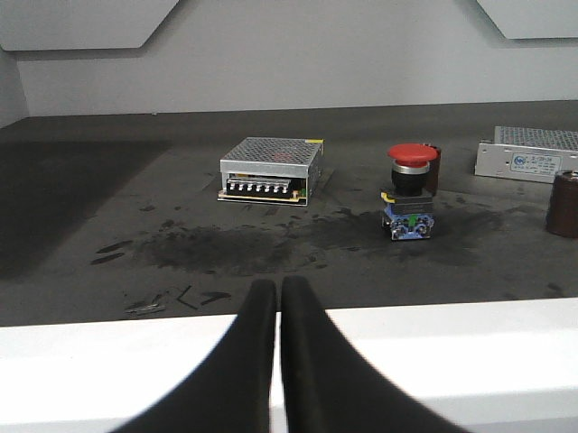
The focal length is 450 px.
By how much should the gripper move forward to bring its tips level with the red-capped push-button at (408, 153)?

24.5 centimeters ahead.

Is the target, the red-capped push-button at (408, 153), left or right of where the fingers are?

The answer is right.

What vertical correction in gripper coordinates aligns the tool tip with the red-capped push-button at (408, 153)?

Move 2.8 centimeters down.

